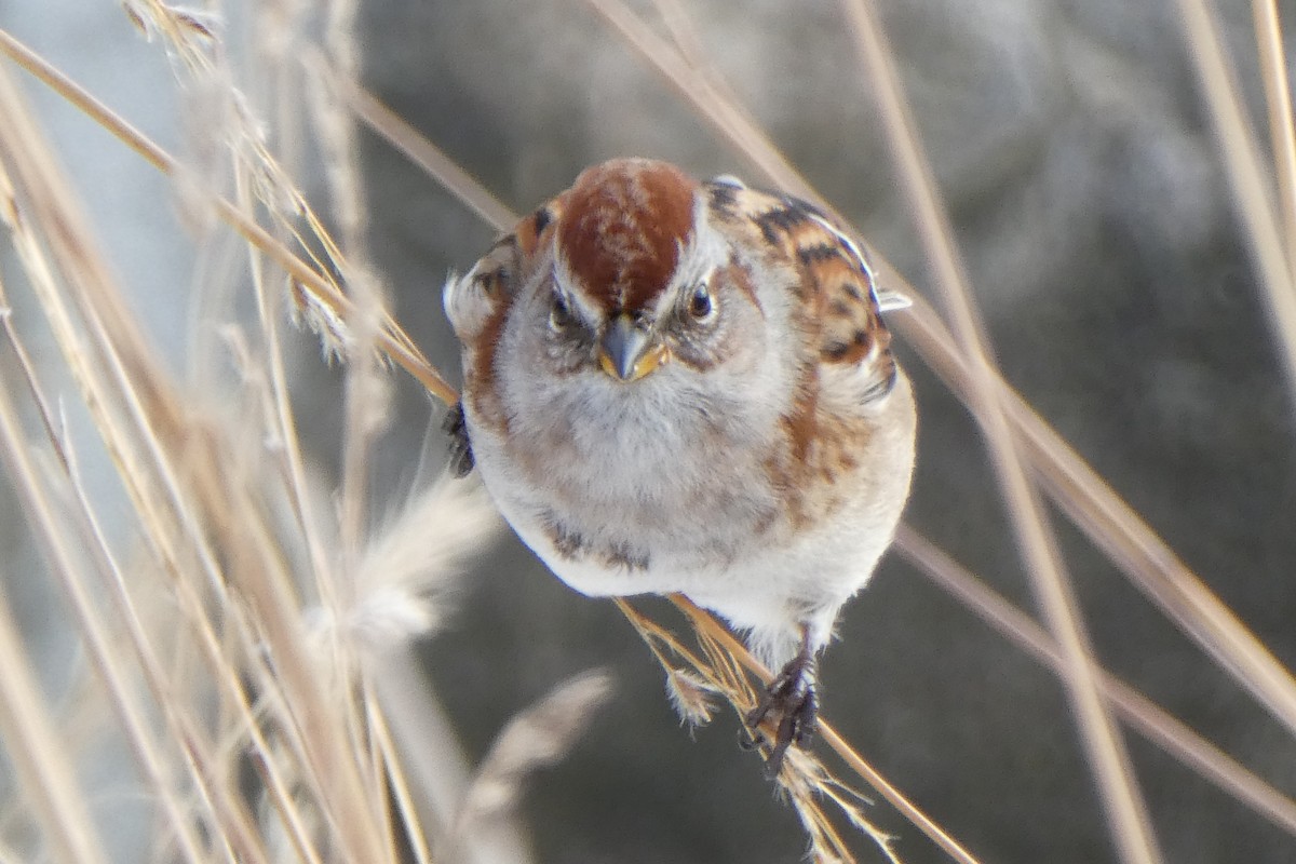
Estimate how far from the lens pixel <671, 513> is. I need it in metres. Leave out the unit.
0.283

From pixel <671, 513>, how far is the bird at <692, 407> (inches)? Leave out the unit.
0.6

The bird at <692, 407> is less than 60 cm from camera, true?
yep

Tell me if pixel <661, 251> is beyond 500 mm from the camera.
nope

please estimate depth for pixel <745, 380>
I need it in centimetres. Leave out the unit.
28.4

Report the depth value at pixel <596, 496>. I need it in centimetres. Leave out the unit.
28.2

